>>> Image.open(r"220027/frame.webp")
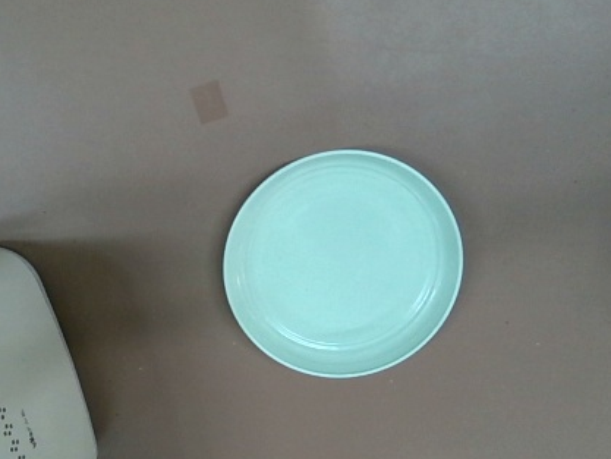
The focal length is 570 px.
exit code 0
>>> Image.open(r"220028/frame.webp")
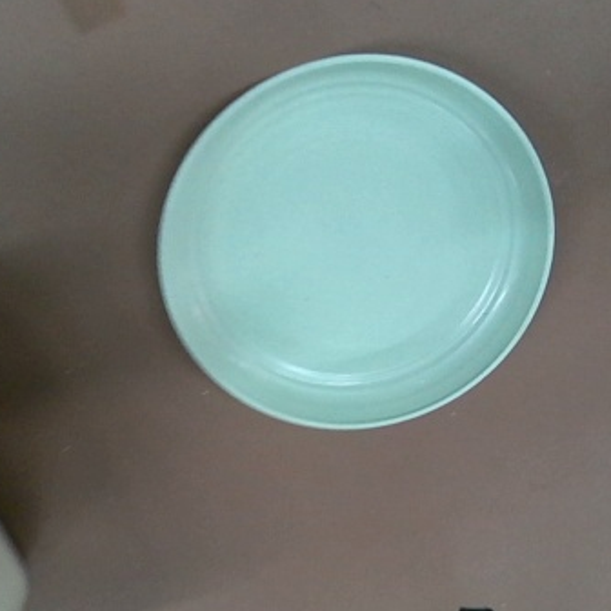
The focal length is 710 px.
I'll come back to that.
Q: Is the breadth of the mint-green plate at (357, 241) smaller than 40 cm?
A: Yes.
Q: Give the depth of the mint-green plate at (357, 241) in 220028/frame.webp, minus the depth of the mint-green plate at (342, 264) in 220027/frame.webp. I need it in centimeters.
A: -12.3 cm.
